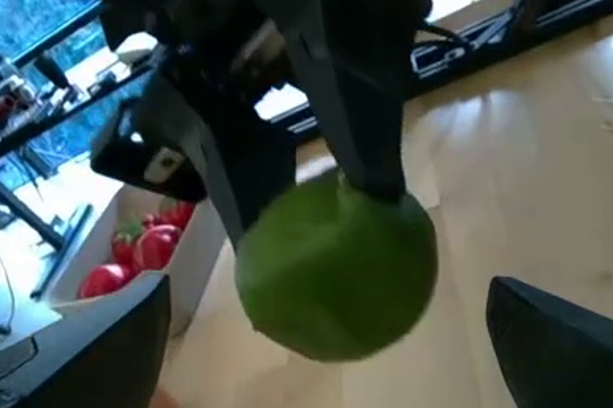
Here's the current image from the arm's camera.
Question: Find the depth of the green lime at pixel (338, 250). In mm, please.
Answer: The camera is 112 mm from the green lime at pixel (338, 250).

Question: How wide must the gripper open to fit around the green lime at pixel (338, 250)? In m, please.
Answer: Maybe 0.047 m.

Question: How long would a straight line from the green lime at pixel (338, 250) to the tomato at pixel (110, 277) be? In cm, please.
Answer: Just about 44.5 cm.

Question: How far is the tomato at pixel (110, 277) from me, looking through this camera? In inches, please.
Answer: Close to 20.1 in.

